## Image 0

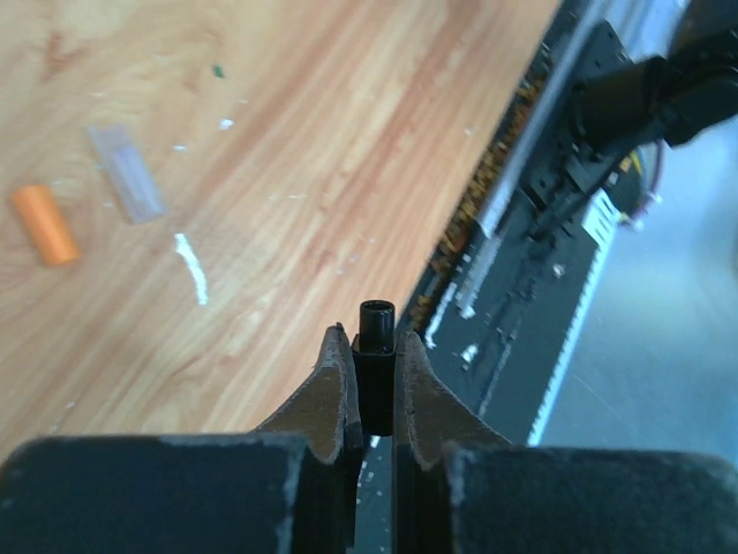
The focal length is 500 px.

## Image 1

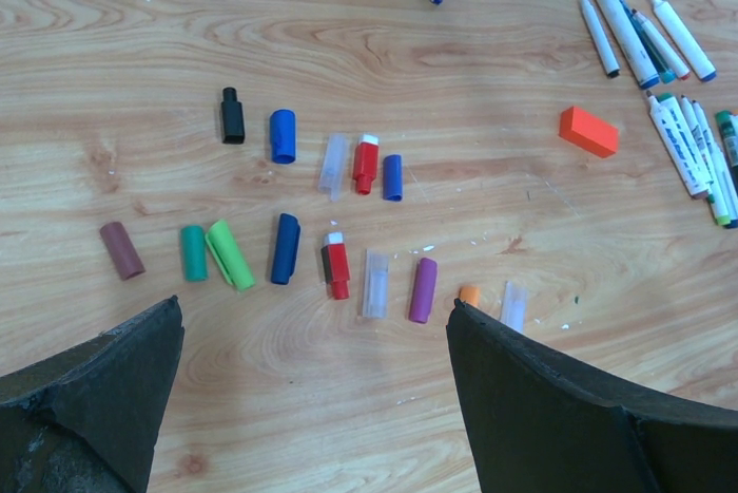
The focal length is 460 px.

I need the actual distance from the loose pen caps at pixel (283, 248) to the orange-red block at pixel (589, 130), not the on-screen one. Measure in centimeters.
Around 28.4cm
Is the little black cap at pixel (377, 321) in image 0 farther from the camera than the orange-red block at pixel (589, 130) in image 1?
Nope
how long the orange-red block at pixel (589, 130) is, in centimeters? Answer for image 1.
Around 5.6cm
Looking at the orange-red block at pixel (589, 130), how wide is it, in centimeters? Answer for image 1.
Around 2.9cm
